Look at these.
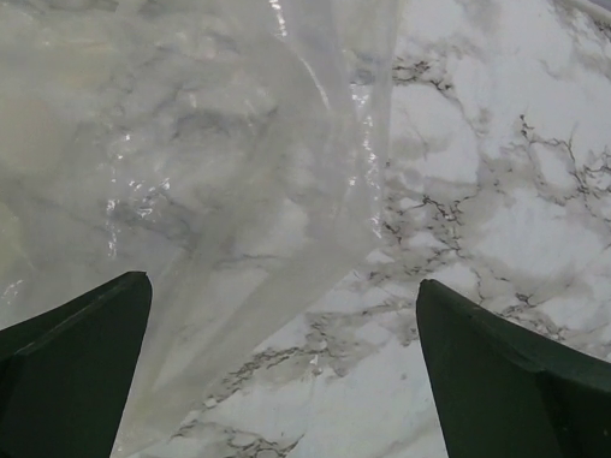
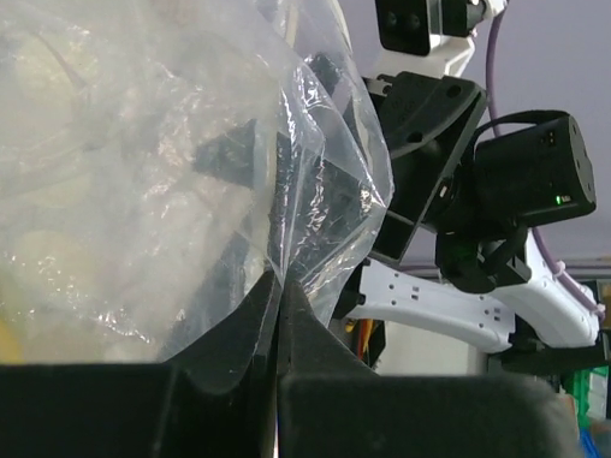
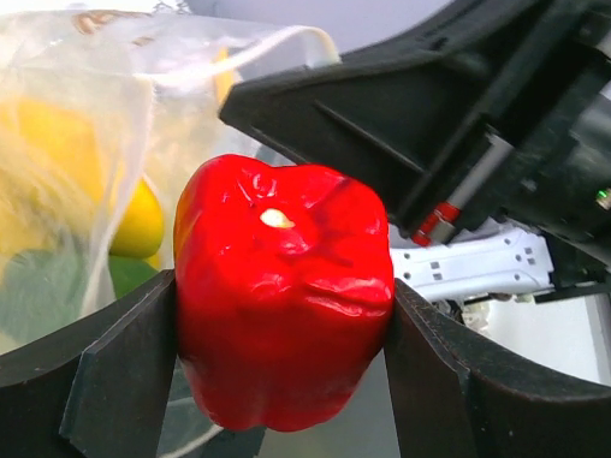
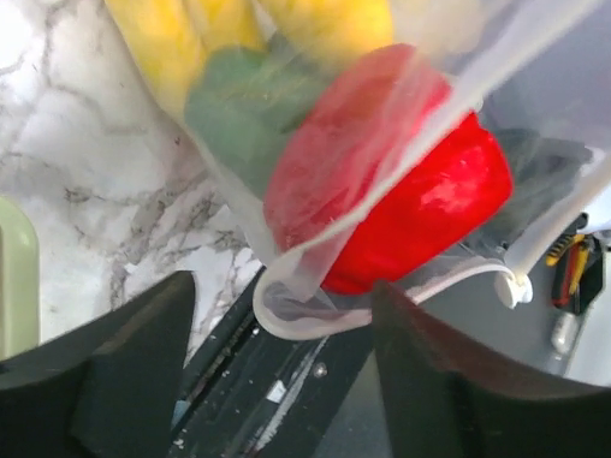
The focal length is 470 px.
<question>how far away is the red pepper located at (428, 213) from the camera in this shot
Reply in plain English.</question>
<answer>Depth: 15.9 cm.</answer>
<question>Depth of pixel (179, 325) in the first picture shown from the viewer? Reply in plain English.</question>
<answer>Its depth is about 22.1 cm.</answer>
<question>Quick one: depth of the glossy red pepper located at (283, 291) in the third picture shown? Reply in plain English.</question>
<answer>About 11.3 cm.</answer>
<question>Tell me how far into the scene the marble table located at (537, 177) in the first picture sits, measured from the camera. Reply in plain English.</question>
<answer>The marble table located at (537, 177) in the first picture sits about 31.8 cm away.</answer>
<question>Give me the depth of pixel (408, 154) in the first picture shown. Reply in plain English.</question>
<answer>Close to 26.7 cm.</answer>
